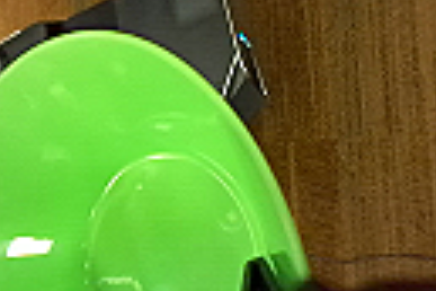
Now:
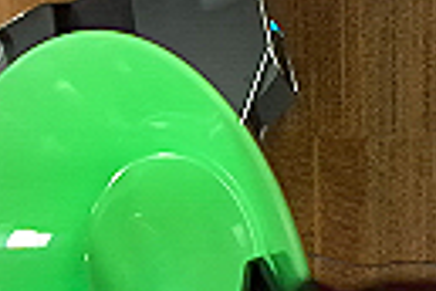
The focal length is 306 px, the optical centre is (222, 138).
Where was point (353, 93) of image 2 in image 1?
[322, 99]
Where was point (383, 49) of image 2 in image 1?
[346, 59]
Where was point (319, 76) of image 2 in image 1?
[291, 84]
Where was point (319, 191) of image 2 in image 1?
[296, 191]
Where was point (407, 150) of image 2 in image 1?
[373, 150]
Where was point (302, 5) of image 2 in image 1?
[273, 22]
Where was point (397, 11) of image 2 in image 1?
[355, 26]
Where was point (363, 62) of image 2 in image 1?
[329, 71]
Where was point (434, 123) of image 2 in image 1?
[396, 124]
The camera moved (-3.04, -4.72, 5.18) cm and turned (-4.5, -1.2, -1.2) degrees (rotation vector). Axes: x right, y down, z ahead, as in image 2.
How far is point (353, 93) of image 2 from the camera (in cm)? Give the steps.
In image 1: (322, 99)
Lens distortion: small
With the camera's turn undone = (322, 99) rotated by (4.5, 1.2, 1.2) degrees = (332, 76)
Shift in x = 332 - 353 = -21 px
Pixels from centre = 332 - 222 = 110 px
Depth = (focal length × move right - pixels from centre × move ahead) / shift = (306 × (-3.04) - 110 × 5.18) / (-21) = (-930.24 - 569.8) / (-21) = -1500.04 / (-21) = 71.4 cm
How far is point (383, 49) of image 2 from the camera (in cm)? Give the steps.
In image 1: (346, 59)
Lens distortion: small
With the camera's turn undone = (346, 59) rotated by (4.5, 1.2, 1.2) degrees = (359, 35)
Shift in x = 359 - 383 = -24 px
Pixels from centre = 359 - 222 = 137 px
Depth = (focal length × move right - pixels from centre × move ahead) / shift = (306 × (-3.04) - 137 × 5.18) / (-24) = (-930.24 - 709.66) / (-24) = -1639.9 / (-24) = 68.3 cm
